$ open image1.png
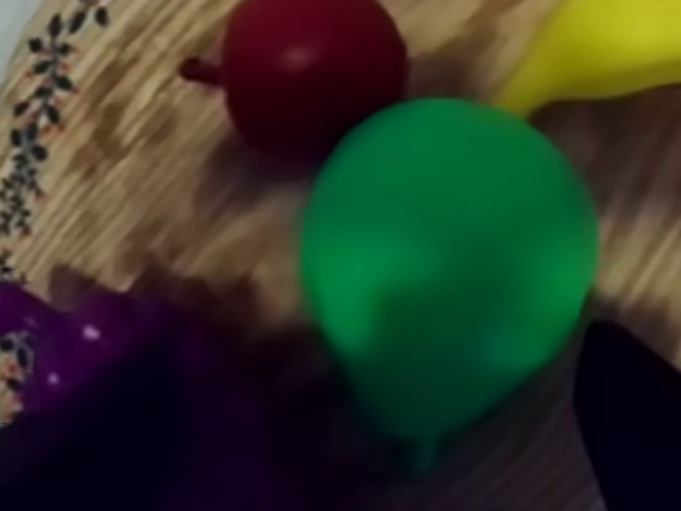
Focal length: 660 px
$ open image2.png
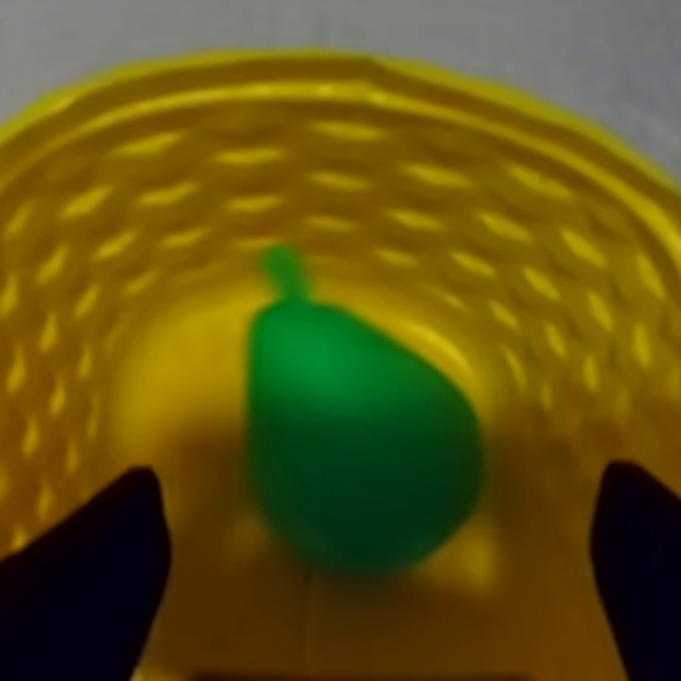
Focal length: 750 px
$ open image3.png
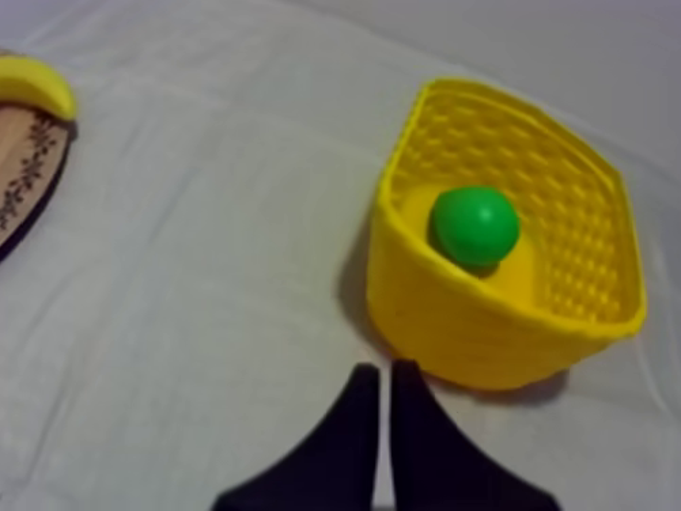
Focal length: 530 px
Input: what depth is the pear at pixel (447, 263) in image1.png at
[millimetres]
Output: Roughly 121 millimeters from the viewpoint.
